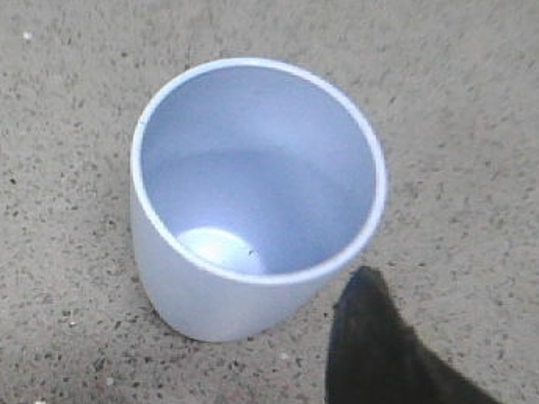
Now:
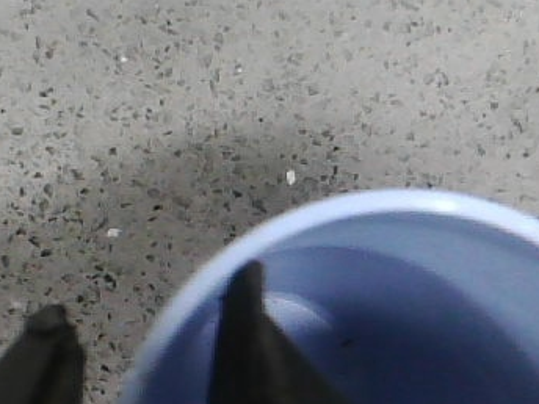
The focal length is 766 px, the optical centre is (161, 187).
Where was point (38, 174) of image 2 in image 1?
[72, 167]
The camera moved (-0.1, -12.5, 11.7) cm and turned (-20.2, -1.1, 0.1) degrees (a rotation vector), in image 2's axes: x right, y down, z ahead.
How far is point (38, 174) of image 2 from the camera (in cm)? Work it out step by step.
Same point in image 1: (72, 167)
Lens distortion: small
Without the rotation = (72, 167) rotated by (20.2, 1.1, -0.1) degrees = (81, -117)
Disparity in y = -117 - 174 = -291 px
Pixels from centre = -117 - 187 = -304 px
Depth = (focal length * move down - pixels from centre * move ahead) / disparity = (766 * (-12.5) - (-304) * 11.7) / (-291) = (-9575 - (-3556.8)) / (-291) = -6018.2 / (-291) = 20.7 cm
